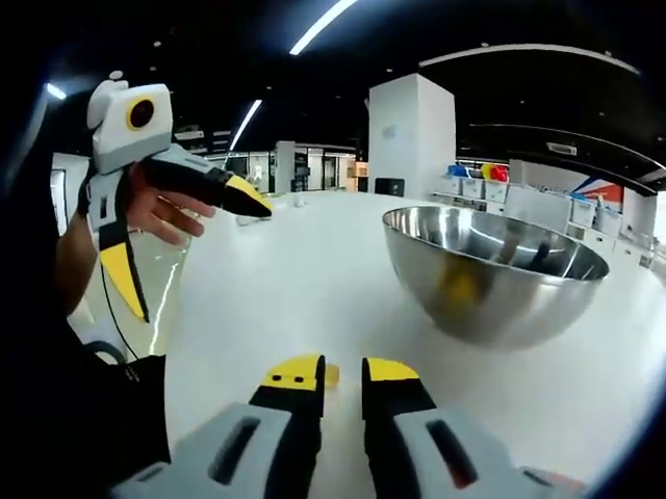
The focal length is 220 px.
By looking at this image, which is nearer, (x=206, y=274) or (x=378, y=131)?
(x=206, y=274)

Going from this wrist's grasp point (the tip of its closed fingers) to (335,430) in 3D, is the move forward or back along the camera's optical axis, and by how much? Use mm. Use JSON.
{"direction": "back", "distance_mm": 39}

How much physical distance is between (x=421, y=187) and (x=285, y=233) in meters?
2.63

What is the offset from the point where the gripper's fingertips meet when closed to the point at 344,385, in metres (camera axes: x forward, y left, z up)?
(-0.007, 0.010, -0.030)

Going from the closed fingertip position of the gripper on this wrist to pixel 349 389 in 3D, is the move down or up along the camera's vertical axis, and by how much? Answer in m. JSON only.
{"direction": "down", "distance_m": 0.031}

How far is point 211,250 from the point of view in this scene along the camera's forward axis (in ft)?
1.17

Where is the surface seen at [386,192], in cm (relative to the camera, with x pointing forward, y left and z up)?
(287.0, -59.1, 78.8)

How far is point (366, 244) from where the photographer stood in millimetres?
400

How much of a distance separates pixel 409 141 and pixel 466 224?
2933mm

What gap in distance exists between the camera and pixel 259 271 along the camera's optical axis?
280 mm

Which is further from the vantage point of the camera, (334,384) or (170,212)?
(170,212)

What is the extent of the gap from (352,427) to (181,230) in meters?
0.24

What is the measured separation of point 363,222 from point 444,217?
0.38 meters

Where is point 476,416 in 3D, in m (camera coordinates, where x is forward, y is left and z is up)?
(0.084, -0.079, -0.099)

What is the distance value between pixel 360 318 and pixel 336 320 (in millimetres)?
22

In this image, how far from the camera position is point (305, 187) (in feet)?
19.26

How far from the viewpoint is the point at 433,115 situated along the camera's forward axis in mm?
2536

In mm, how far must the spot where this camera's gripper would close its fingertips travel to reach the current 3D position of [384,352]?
35

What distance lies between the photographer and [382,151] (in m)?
3.08

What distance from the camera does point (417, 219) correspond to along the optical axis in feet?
0.67

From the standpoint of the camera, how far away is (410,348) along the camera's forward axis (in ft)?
0.50

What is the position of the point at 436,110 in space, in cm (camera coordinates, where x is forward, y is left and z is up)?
(254.8, -138.2, 207.6)

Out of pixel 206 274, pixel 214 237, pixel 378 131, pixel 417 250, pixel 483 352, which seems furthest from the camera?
pixel 378 131

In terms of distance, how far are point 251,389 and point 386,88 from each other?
3769 mm

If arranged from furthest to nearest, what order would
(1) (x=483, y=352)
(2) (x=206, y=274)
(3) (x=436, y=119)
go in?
(3) (x=436, y=119)
(2) (x=206, y=274)
(1) (x=483, y=352)

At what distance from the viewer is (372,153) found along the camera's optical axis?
3270 millimetres

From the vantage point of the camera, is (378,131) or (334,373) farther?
(378,131)
